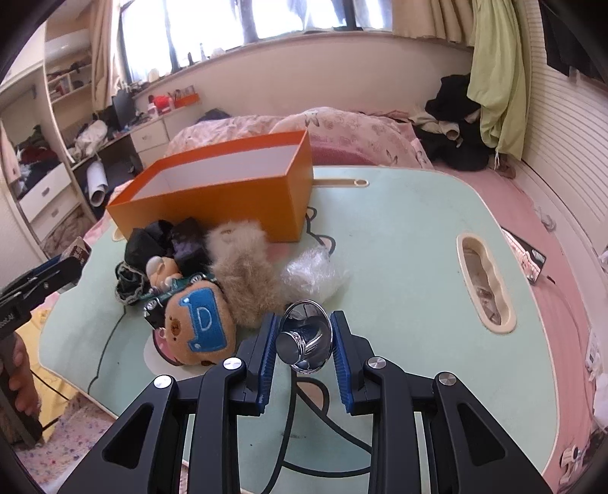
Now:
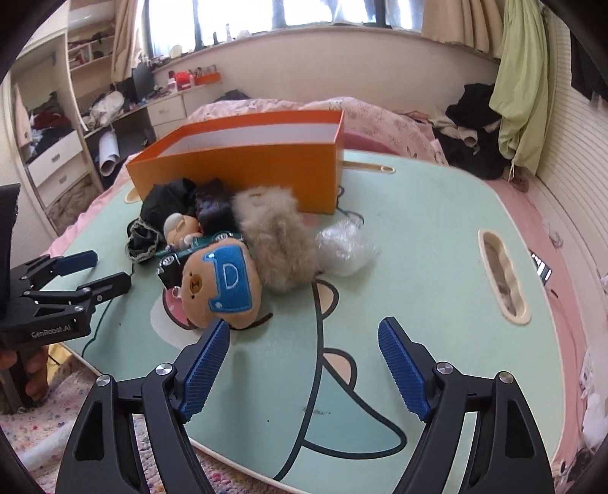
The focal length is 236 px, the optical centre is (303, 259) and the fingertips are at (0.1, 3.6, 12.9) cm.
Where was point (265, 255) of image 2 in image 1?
[233, 297]
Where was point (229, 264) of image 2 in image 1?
[202, 308]
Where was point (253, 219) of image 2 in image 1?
[220, 261]
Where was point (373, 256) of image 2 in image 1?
[343, 281]
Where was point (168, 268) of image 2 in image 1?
[152, 311]
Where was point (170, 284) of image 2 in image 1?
[157, 324]
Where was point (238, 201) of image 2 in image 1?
[211, 239]
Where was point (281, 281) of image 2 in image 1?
[251, 319]
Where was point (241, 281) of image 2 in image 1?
[215, 322]
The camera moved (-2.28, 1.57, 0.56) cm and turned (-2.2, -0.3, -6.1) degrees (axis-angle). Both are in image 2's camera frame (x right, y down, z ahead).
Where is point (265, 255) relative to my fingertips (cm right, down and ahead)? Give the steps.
In image 1: (233, 297)
Lens distortion: too large to triangulate
Depth by eye ≈ 13.9 cm
Right of the camera = (x - centre x) * depth / focal length = (265 - 303) * 13.9 / 236 = -2.2 cm
Down from the camera = (y - centre y) * depth / focal length = (255 - 259) * 13.9 / 236 = -0.2 cm
Offset = (right, down, depth) - fingertips = (-2.2, -0.2, 13.9) - (0.1, 3.6, 12.9) = (-2.3, -3.8, 1.0) cm
Is that point where the fingertips would close? no
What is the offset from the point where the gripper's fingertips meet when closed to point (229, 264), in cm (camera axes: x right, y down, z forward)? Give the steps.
In image 1: (202, 308)
Lens distortion: too large to triangulate
Depth by eye ≈ 13.3 cm
Right of the camera = (x - centre x) * depth / focal length = (229 - 303) * 13.3 / 236 = -4.2 cm
Down from the camera = (y - centre y) * depth / focal length = (264 - 259) * 13.3 / 236 = 0.3 cm
Offset = (right, down, depth) - fingertips = (-4.2, 0.3, 13.3) - (0.1, 3.6, 12.9) = (-4.3, -3.3, 0.4) cm
Is that point where the fingertips would close? no
